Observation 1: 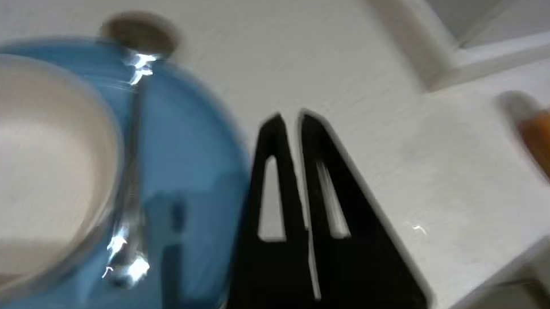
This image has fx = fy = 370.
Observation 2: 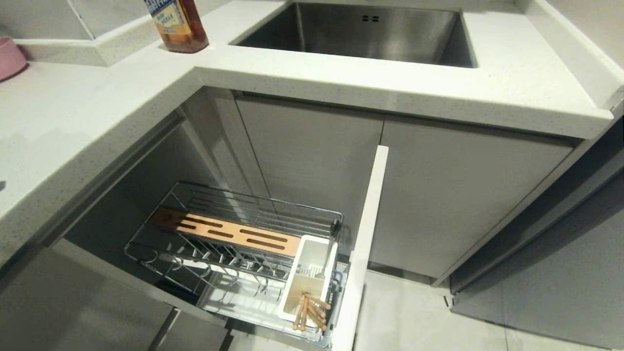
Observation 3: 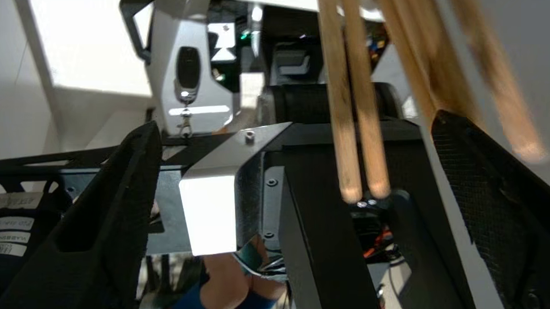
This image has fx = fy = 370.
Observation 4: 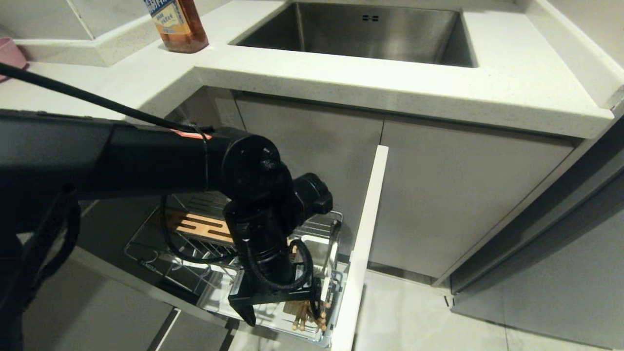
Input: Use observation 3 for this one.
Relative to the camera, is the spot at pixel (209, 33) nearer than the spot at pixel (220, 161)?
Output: no
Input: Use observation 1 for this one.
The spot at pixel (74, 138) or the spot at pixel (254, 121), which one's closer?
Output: spot at pixel (74, 138)
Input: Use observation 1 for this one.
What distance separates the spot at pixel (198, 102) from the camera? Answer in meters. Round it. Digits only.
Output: 0.25
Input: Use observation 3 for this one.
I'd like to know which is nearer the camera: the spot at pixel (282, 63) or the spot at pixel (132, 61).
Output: spot at pixel (282, 63)
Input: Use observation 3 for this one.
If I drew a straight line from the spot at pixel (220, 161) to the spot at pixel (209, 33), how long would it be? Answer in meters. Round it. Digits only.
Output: 0.32
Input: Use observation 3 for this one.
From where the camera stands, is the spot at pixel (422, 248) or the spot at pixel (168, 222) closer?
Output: spot at pixel (422, 248)
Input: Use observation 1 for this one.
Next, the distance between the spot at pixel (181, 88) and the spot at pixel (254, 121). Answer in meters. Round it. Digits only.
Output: 0.06
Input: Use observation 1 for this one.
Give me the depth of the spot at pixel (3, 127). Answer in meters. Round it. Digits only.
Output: 0.21
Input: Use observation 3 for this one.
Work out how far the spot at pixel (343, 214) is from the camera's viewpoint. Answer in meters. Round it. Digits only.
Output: 0.32
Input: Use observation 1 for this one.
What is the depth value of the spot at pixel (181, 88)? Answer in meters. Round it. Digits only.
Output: 0.26
